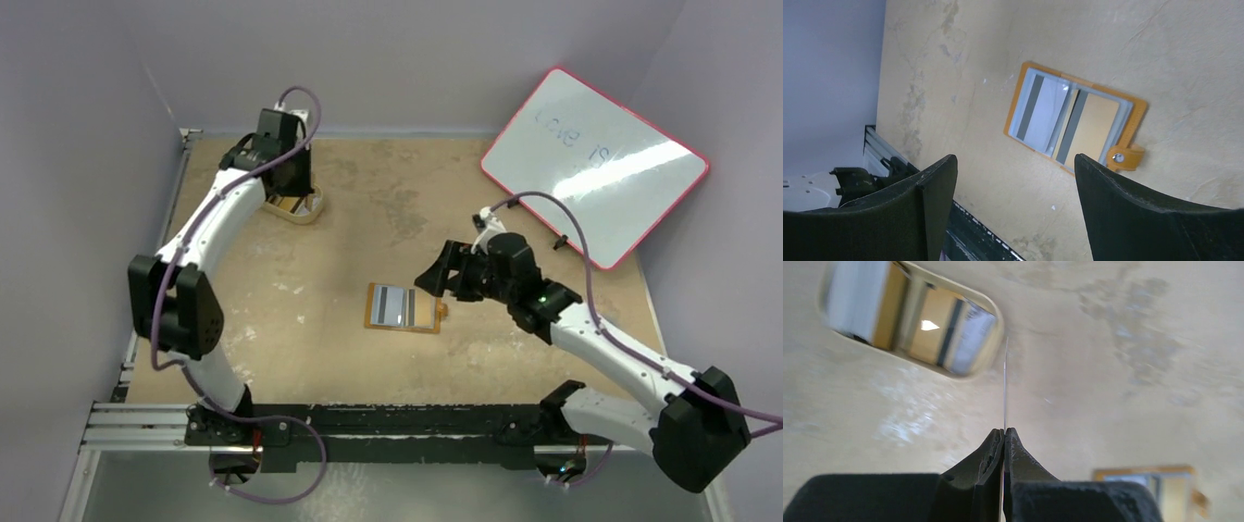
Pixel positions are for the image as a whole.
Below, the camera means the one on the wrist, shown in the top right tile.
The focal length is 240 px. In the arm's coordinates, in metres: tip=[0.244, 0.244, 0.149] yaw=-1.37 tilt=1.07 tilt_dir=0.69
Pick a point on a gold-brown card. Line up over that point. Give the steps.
Gold-brown card: pixel (1098, 127)
Where the gripper would land: (1094, 147)
Error right in the picture ≈ 0.004 m
Error up in the picture ≈ 0.021 m
Picture right, in the arm's axes = (cos(yaw), sin(yaw)) = (cos(-1.37), sin(-1.37)) = (0.199, -0.980)
Picture up, in the arm's axes = (-sin(yaw), cos(yaw)) = (0.980, 0.199)
Move = error right × picture right + error up × picture up = 0.004 × (0.199, -0.980) + 0.021 × (0.980, 0.199) = (0.021, 0.000) m
Goal = tip + move = (0.244, 0.244) + (0.021, 0.000) = (0.265, 0.244) m
Length of the move = √(0.021² + 0.000²) = 0.021 m
Lined up before moving (within 0.02 m)? 0.021 ≥ 0.02, so no
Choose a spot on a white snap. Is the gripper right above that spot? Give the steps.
White snap: pixel (1119, 157)
Where the gripper would land: (1094, 147)
Error right in the picture ≈ 0.029 m
Error up in the picture ≈ -0.008 m
Picture right, in the arm's axes = (cos(yaw), sin(yaw)) = (cos(-1.37), sin(-1.37)) = (0.199, -0.980)
Picture up, in the arm's axes = (-sin(yaw), cos(yaw)) = (0.980, 0.199)
Move = error right × picture right + error up × picture up = 0.029 × (0.199, -0.980) + (-0.008) × (0.980, 0.199) = (-0.002, -0.030) m
Goal = tip + move = (0.244, 0.244) + (-0.002, -0.030) = (0.242, 0.214) m
Length of the move = √((-0.002)² + (-0.030)²) = 0.030 m
Lined up (within 0.02 m)? 0.030 ≥ 0.02, so no
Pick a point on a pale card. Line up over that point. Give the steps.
Pale card: pixel (1047, 109)
Where the gripper would land: (1094, 147)
Error right in the picture ≈ -0.059 m
Error up in the picture ≈ 0.043 m
Picture right, in the arm's axes = (cos(yaw), sin(yaw)) = (cos(-1.37), sin(-1.37)) = (0.199, -0.980)
Picture up, in the arm's axes = (-sin(yaw), cos(yaw)) = (0.980, 0.199)
Move = error right × picture right + error up × picture up = -0.059 × (0.199, -0.980) + 0.043 × (0.980, 0.199) = (0.030, 0.066) m
Goal = tip + move = (0.244, 0.244) + (0.030, 0.066) = (0.274, 0.310) m
Length of the move = √(0.030² + 0.066²) = 0.072 m
Lined up before moving (within 0.02 m)? 0.072 ≥ 0.02, so no
